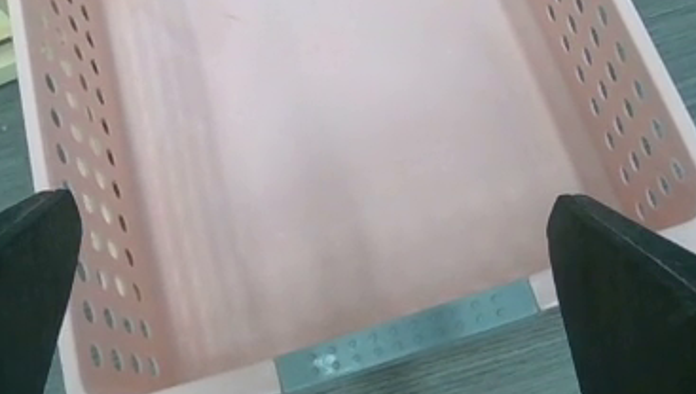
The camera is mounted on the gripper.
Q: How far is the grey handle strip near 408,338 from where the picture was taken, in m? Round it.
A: Close to 0.25 m.
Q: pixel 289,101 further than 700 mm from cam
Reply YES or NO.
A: NO.
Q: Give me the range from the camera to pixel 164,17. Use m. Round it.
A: Somewhere near 0.39 m.
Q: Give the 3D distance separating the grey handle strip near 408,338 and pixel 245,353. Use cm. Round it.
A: That's roughly 11 cm.
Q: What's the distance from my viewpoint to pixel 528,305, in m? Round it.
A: It's roughly 0.25 m from the lens.
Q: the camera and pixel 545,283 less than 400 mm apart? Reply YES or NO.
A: YES.
